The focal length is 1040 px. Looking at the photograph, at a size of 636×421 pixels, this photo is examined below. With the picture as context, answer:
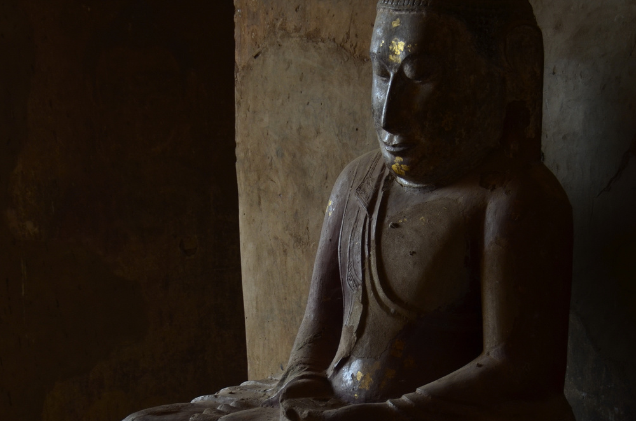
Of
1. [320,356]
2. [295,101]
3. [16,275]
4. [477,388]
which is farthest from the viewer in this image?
[16,275]

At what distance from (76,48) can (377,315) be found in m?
2.73

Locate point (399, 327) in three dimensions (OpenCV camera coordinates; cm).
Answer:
(19, 28, 247)

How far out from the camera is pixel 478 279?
245 centimetres

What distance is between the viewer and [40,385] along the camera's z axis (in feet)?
15.1

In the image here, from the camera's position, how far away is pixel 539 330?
7.59 feet

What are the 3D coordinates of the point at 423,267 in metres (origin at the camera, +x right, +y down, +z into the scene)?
(0.25, 0.14, 2.48)

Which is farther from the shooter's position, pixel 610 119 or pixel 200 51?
pixel 200 51

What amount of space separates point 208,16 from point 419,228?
3.00 meters

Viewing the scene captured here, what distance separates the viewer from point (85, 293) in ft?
15.7

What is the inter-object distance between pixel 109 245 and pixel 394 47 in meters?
2.74

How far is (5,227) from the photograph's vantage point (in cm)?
446

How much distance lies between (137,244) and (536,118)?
2871 millimetres

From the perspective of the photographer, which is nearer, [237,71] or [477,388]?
[477,388]

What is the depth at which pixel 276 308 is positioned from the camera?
3.54 metres

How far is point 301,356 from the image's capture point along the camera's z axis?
2.69m

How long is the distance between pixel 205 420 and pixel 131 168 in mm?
2621

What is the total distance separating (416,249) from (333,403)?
1.36 ft

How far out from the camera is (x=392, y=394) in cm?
241

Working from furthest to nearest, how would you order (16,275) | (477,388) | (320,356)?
(16,275), (320,356), (477,388)

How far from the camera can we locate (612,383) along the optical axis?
274 centimetres

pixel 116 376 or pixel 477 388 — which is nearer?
pixel 477 388

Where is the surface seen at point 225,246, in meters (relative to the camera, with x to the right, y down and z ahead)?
(-0.47, 0.18, 5.28)
